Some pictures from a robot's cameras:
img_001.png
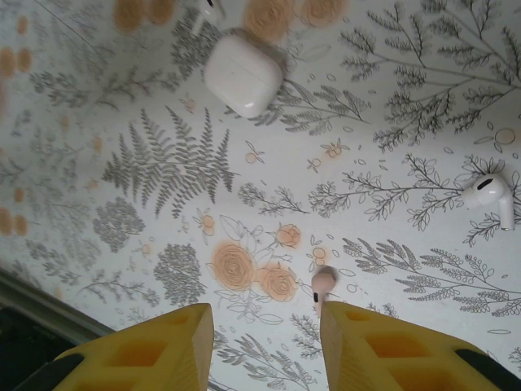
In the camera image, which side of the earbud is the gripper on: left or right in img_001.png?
Left
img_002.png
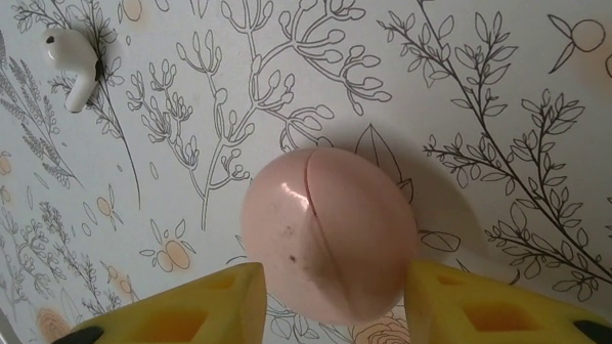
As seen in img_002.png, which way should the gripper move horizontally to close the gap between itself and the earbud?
Left
